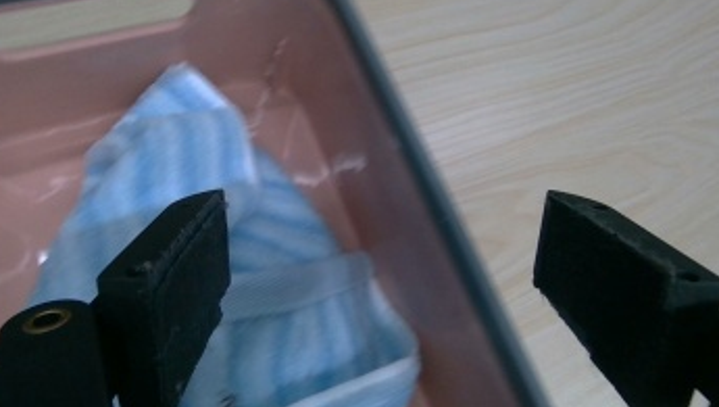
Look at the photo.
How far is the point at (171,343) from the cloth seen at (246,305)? 0.126 meters
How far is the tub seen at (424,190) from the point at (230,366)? 0.106 meters
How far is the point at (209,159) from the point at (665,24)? 0.352 meters
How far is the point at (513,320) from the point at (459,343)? 0.086 meters
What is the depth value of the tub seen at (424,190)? About 0.158 meters from the camera.
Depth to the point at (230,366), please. Around 0.184 meters.
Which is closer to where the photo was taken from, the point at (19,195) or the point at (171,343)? The point at (171,343) sits closer.
